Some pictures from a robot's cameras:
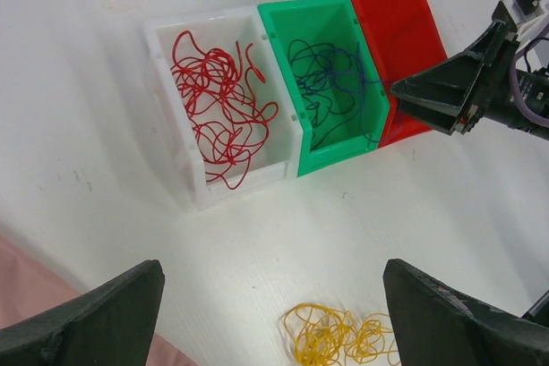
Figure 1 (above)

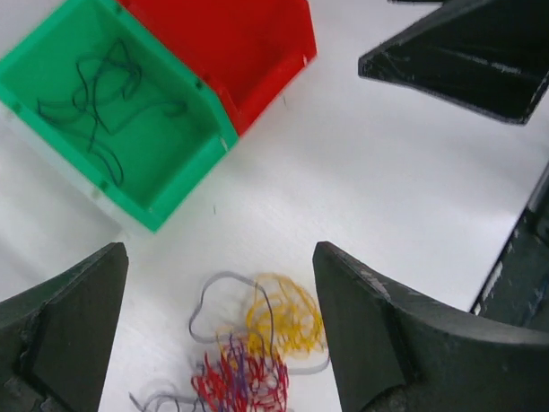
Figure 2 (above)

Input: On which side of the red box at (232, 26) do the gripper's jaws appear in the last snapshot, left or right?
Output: Left
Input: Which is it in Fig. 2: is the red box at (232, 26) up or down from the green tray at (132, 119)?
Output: Up
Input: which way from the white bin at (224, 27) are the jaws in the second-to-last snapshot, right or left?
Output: Right
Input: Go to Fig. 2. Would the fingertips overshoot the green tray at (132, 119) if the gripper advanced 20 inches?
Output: Yep
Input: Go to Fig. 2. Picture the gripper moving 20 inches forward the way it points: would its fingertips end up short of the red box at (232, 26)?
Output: Nope
